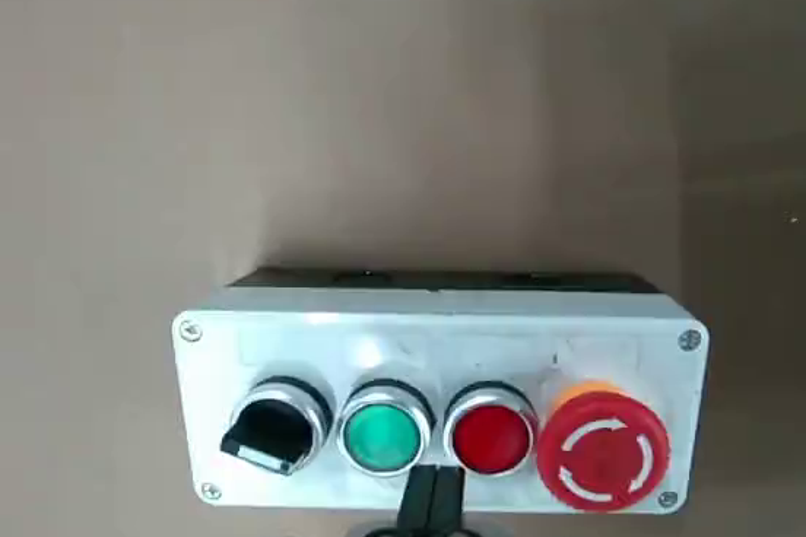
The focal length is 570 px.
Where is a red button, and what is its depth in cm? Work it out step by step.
Pixel: (605, 451)
Endpoints: (538, 451), (669, 451)
Span in pixels = 669 - 538 = 131 px
Physical span ≈ 3.8 cm
Depth = focal length × physical span / span in pixels = 570 × 3.8 / 131 = 16.5 cm
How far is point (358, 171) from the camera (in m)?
0.227
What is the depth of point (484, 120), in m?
0.222
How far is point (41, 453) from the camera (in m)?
0.263
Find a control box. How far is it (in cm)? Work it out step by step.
Pixel: (326, 384)
Endpoints: (180, 386), (701, 396)
Span in pixels = √((701 - 180)² + (396 - 386)²) = 521 px
Physical span ≈ 16.8 cm
Depth = focal length × physical span / span in pixels = 570 × 16.8 / 521 = 18.4 cm
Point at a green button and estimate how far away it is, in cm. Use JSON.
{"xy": [381, 435], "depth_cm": 17.3}
